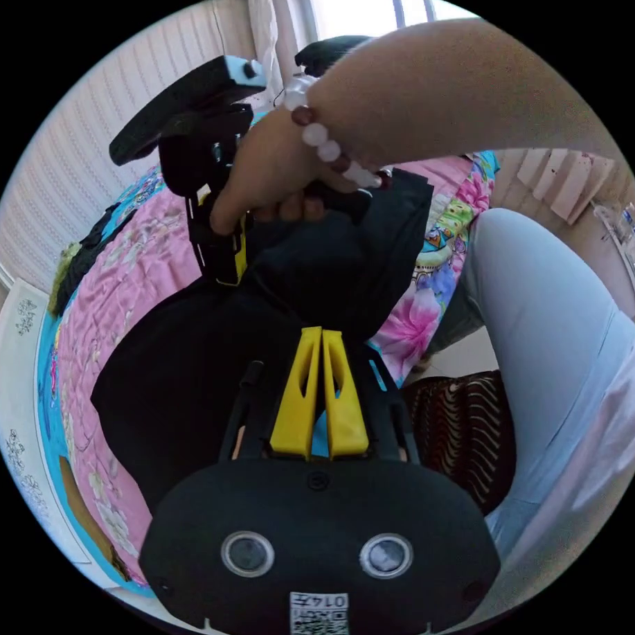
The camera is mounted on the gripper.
Input: Give the depth of pixel column 387, row 442 relative to the camera.
Output: 5.8 cm
Input: What's the camera depth reading for pixel column 468, row 275?
Output: 27.6 cm
Input: What's the depth to pixel column 231, row 484?
Output: 4.1 cm
Input: what is the distance from camera to pixel column 467, row 399 minus the distance to pixel column 372, row 415
Output: 12.4 cm
Input: Tell me how far into the scene pixel column 374, row 417 sits, measured from the camera.
Output: 6.7 cm
